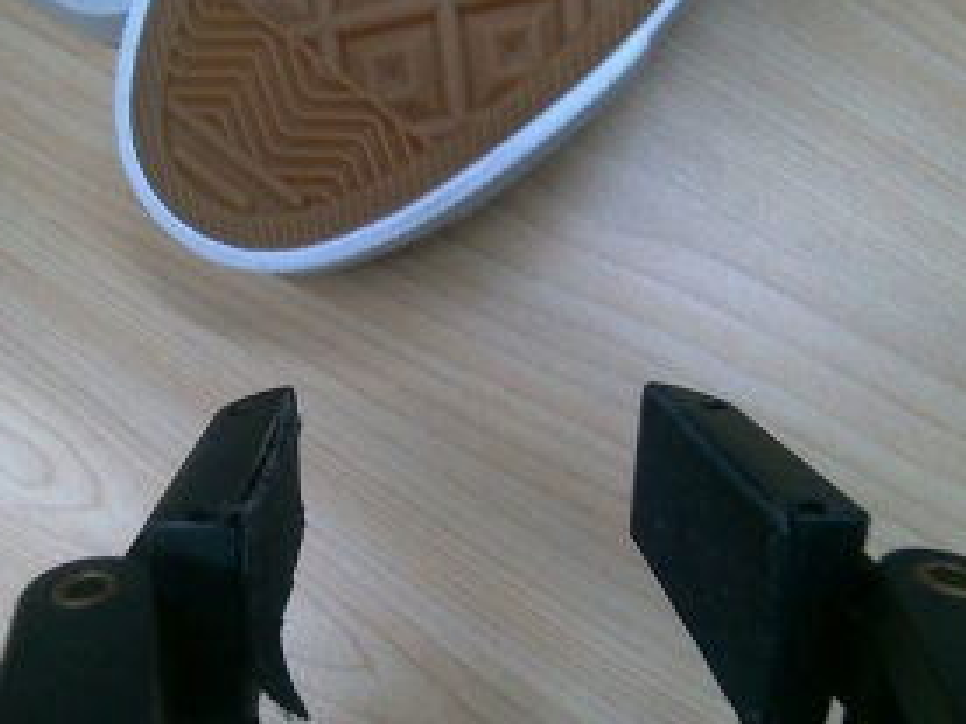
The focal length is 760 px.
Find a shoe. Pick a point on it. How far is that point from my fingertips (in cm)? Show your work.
Where the fingertips would meet: at (464, 432), depth ≈ 11.2 cm
Shoe: at (348, 99), depth ≈ 15.1 cm
Ahead = object depth - fingertip depth = 15.1 - 11.2 = 3.9 cm
Right of the fingertips ≈ -2.0 cm
Down from the fingertips ≈ -6.4 cm
Total distance = √(ahead² + right² + down²) = √(3.9² + (-2.0)² + (-6.4)²) = 7.8 cm
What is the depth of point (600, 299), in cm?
18.8
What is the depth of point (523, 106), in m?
0.146
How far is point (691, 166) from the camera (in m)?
0.191
